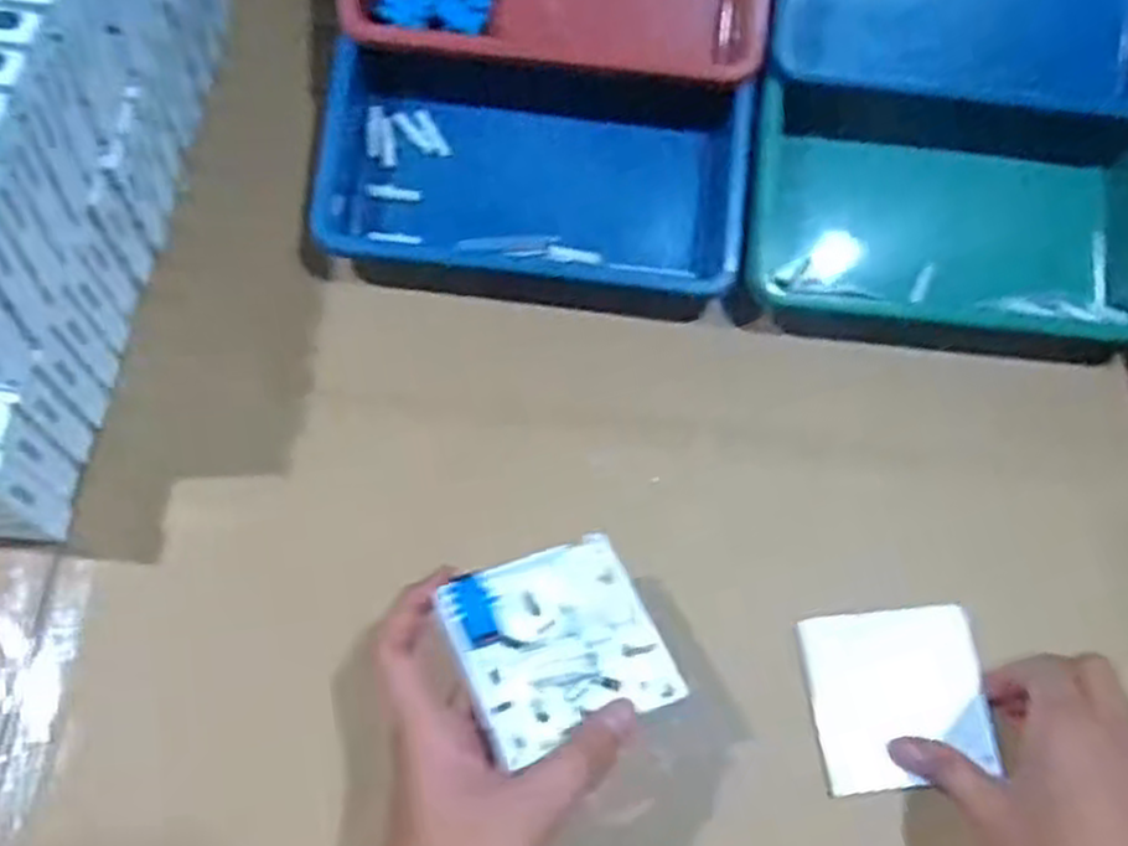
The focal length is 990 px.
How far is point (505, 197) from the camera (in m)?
0.554
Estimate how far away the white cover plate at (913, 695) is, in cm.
50.6
